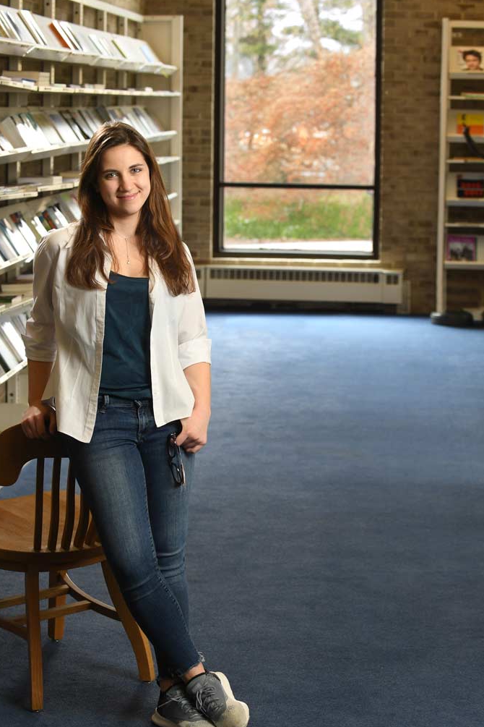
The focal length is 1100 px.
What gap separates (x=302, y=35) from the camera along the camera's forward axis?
10.7 metres

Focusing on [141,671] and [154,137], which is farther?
[154,137]

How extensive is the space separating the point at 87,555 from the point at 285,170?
27.4 feet

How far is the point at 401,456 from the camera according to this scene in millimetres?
5637

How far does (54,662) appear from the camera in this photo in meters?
3.28

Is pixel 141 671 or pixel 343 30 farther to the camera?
pixel 343 30

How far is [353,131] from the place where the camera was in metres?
10.8

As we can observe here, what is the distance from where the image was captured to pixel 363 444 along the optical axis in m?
5.86

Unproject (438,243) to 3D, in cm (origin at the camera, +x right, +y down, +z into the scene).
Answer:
(184, -112, 1031)

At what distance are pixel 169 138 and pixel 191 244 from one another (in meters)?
1.14

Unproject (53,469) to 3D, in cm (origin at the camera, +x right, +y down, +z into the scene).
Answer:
(-50, 28, 292)

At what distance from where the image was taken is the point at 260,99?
427 inches

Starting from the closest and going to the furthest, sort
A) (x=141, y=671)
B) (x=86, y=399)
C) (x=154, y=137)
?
(x=86, y=399) → (x=141, y=671) → (x=154, y=137)

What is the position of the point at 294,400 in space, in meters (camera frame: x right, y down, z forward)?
(0.33, 0.23, 6.92)

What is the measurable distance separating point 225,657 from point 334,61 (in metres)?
8.34

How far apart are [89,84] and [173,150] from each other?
212cm

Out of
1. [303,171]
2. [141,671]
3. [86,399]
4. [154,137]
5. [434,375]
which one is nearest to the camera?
[86,399]

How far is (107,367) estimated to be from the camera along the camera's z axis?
268 centimetres

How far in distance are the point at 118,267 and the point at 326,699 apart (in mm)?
1335

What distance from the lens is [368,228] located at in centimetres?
1092

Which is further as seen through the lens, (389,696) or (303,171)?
(303,171)

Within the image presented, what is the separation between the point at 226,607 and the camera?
3.72 m

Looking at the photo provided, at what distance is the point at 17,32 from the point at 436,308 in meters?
5.59
